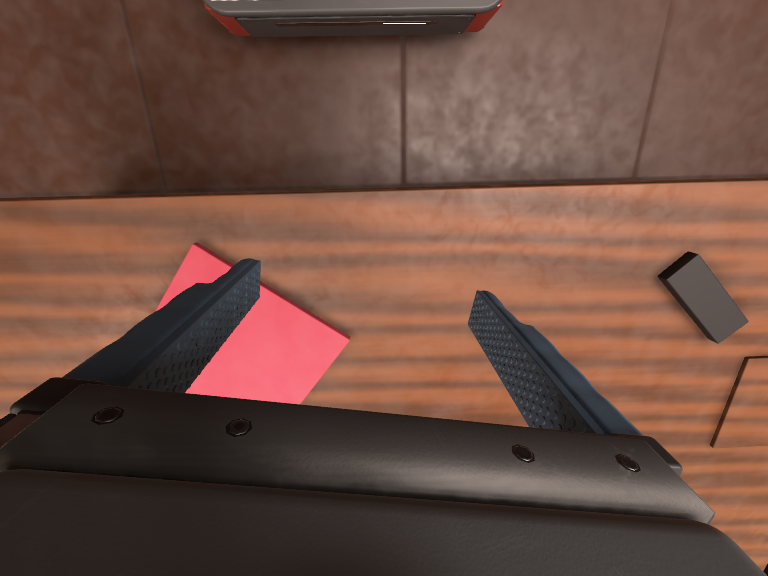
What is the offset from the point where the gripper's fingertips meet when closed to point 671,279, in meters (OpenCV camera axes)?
(0.400, -0.015, 0.258)

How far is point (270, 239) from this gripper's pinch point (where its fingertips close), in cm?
28.2

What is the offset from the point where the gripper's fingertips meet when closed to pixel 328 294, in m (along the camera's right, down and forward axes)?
(-0.068, 0.005, 0.266)

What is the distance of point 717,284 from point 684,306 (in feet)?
0.15

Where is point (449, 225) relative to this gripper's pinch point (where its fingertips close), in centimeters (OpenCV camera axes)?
(9.5, -8.5, 23.9)

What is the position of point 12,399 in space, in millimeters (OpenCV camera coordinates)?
(-557, 167, 514)

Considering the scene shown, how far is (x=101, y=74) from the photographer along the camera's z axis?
77.2cm

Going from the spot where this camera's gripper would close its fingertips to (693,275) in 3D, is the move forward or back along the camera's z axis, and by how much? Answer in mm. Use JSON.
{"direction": "forward", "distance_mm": 257}

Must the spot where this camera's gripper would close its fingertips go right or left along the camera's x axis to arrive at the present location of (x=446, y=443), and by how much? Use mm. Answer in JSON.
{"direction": "right", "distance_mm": 22}

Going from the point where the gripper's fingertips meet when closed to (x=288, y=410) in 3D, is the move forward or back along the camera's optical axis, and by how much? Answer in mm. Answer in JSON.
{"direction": "back", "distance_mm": 135}

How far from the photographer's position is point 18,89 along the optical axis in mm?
776

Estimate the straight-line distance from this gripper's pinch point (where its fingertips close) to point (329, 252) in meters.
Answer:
0.26

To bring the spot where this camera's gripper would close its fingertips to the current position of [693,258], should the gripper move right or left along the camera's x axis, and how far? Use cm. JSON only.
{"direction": "right", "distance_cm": 42.2}

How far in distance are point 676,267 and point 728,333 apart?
0.472 ft

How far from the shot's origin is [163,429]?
0.209 ft

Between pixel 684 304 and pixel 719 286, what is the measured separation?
4.7cm

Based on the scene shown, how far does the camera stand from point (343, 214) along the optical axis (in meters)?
0.44

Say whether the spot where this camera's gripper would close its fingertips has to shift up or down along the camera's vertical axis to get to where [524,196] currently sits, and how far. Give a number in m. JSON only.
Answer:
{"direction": "up", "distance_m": 0.120}

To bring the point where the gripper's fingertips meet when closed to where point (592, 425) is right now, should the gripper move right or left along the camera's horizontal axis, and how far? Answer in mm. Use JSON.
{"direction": "right", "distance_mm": 72}

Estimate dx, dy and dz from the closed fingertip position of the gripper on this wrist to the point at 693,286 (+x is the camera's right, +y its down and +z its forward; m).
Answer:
(0.435, -0.006, 0.263)
